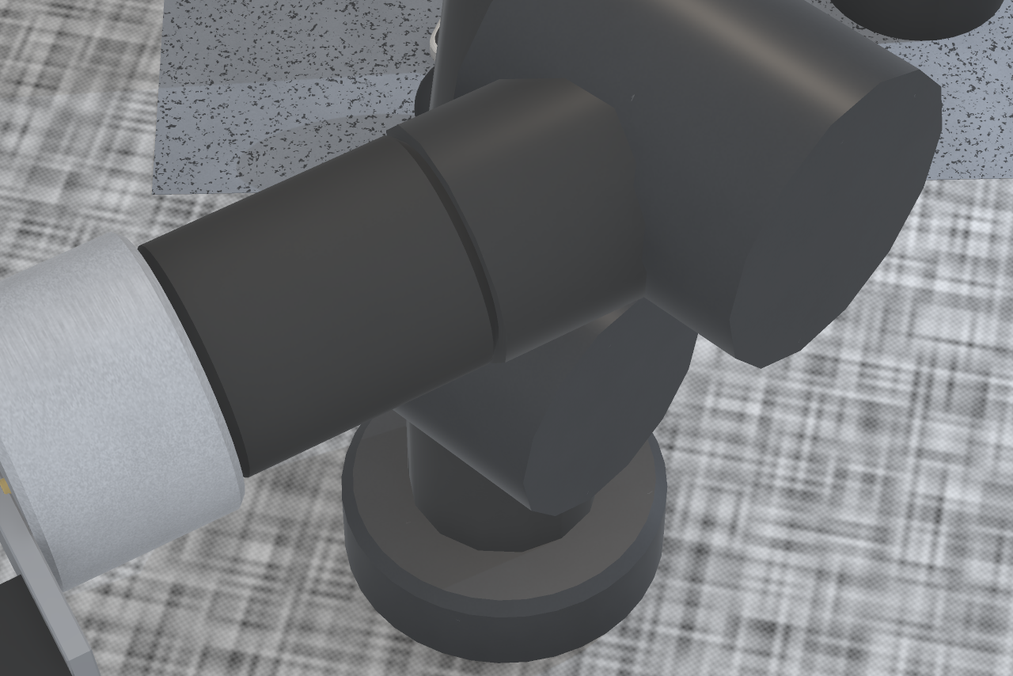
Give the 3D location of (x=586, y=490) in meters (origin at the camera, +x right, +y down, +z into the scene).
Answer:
(0.025, 0.048, 0.931)

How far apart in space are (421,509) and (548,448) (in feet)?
0.33

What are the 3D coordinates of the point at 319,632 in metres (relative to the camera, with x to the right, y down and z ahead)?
(-0.063, 0.099, 0.991)

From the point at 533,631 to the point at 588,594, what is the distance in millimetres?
22

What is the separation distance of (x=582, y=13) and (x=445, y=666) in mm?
335

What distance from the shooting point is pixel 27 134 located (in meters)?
1.14

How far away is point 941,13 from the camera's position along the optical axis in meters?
1.16

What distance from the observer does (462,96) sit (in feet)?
2.34

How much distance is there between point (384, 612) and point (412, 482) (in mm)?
46

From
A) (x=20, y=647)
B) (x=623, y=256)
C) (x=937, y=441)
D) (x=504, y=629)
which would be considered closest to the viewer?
(x=20, y=647)

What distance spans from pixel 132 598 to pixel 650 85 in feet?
1.23

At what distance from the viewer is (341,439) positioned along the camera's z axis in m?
1.04

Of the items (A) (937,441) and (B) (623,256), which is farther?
(A) (937,441)

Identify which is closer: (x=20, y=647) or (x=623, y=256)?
(x=20, y=647)

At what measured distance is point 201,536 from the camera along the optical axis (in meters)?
1.02

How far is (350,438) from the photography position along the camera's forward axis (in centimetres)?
104.3

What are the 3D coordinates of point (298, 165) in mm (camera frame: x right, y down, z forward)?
(-79, -65, 1125)

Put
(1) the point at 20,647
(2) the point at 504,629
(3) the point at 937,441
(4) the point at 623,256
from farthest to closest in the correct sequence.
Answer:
(3) the point at 937,441, (2) the point at 504,629, (4) the point at 623,256, (1) the point at 20,647

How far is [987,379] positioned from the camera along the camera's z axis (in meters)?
1.06

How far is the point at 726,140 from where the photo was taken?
2.250 feet

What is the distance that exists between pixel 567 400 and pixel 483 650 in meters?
0.13

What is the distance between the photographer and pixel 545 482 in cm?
90.3
